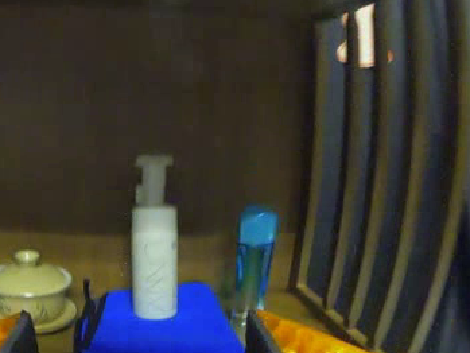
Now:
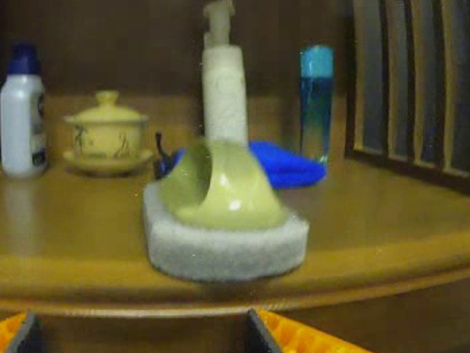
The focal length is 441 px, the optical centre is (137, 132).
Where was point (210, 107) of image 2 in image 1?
[138, 270]
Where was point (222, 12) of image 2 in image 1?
[157, 167]
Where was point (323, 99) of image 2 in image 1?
[261, 263]
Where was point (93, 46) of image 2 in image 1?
[19, 178]
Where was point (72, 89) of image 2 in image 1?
out of view
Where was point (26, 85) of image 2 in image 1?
out of view
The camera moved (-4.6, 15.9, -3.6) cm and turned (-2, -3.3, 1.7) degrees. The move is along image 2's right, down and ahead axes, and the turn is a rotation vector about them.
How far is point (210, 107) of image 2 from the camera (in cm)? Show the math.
Match in image 1: (138, 270)
Lens distortion: too large to triangulate
Estimated depth ≈ 43.5 cm
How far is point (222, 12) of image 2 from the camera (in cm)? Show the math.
Match in image 1: (157, 167)
Lens distortion: too large to triangulate
Estimated depth ≈ 42.8 cm
